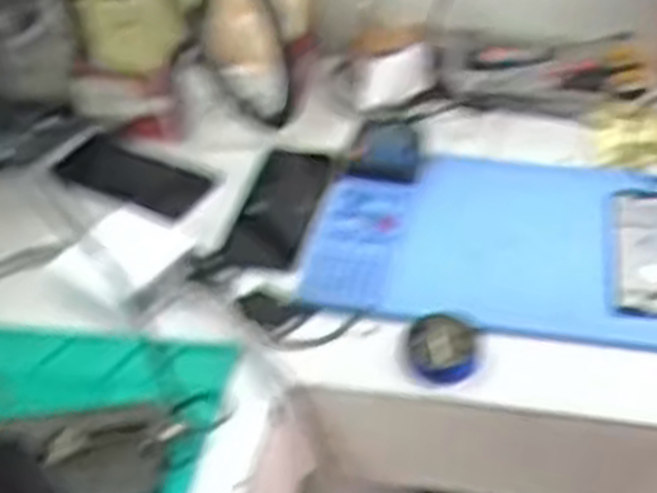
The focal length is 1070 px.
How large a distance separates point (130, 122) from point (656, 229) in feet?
1.64

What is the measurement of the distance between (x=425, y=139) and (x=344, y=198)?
13.3cm

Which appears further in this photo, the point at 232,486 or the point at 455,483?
the point at 455,483

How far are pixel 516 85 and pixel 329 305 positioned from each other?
324 mm

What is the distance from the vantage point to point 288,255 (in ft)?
3.53

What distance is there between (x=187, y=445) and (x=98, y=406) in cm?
8.3

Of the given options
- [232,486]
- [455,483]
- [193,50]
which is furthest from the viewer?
[193,50]

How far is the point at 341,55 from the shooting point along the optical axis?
1.05m

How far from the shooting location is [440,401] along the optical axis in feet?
2.63

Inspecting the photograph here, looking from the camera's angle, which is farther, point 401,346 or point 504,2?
point 504,2

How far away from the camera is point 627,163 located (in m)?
0.98

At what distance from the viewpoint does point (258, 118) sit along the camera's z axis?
3.153 feet

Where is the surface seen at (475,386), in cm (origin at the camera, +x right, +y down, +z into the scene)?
(11.1, 10.6, 80.2)

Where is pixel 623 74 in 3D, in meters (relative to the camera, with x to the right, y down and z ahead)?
(0.290, -0.170, 1.035)

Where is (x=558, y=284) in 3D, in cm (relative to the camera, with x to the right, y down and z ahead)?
(18.8, 3.1, 86.6)

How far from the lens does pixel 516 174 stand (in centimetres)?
99.0

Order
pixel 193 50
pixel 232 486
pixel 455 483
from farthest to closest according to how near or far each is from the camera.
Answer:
1. pixel 193 50
2. pixel 455 483
3. pixel 232 486

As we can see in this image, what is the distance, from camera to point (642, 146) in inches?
38.57

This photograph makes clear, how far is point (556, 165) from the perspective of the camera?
3.260 ft

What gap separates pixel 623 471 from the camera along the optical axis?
0.81 meters

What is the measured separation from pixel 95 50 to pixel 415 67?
0.973 ft

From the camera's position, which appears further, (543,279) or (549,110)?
(549,110)

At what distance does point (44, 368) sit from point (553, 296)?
1.325 ft
